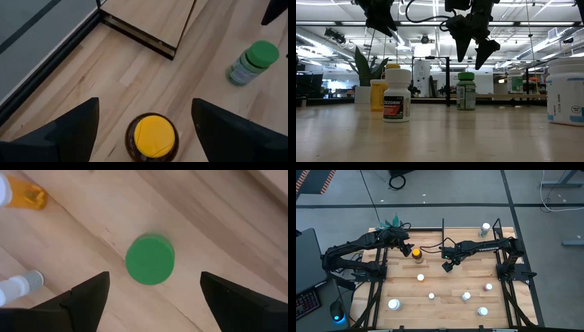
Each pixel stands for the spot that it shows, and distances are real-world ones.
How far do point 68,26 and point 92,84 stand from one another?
4.731ft

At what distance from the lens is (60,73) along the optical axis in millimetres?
390

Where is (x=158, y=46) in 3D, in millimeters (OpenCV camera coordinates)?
(30, -74, 402)

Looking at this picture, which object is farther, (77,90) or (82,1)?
(82,1)

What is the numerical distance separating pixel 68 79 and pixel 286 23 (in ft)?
1.762

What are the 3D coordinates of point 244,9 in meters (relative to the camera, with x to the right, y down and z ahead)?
(0.258, -0.187, 0.491)

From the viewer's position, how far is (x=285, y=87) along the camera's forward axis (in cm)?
40.3

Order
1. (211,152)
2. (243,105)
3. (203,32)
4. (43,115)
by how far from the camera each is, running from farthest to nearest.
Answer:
(203,32) → (243,105) → (43,115) → (211,152)

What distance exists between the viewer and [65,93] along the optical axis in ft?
1.220

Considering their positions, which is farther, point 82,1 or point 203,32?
point 82,1

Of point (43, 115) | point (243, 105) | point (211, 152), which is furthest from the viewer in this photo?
point (243, 105)

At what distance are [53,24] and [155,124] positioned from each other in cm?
171.9

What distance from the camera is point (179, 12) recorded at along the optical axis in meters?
0.415

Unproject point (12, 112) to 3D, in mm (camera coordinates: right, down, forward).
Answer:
(-256, 63, 347)

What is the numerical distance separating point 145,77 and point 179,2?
0.628 feet

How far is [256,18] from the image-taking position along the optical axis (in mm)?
479

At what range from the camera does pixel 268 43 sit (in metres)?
0.327

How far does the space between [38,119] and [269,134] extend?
0.377 metres

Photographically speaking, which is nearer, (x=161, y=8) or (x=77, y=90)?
(x=77, y=90)

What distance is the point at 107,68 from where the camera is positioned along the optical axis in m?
0.400

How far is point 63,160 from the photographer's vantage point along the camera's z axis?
0.061m

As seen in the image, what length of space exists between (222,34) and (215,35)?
0.018 m

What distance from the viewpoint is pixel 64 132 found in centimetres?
6.4
